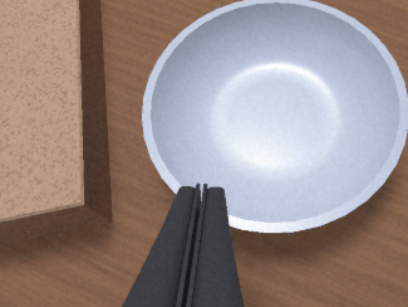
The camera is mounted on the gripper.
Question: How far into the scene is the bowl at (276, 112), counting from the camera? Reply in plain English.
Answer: The camera sees the bowl at (276, 112) at a depth of 15.8 centimeters.

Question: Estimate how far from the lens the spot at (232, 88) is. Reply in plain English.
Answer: Relative to the camera, the spot at (232, 88) sits at a depth of 16.5 centimeters.

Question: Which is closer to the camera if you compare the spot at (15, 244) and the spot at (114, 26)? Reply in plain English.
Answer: Of the spot at (15, 244) and the spot at (114, 26), the shallower in depth is the spot at (15, 244).

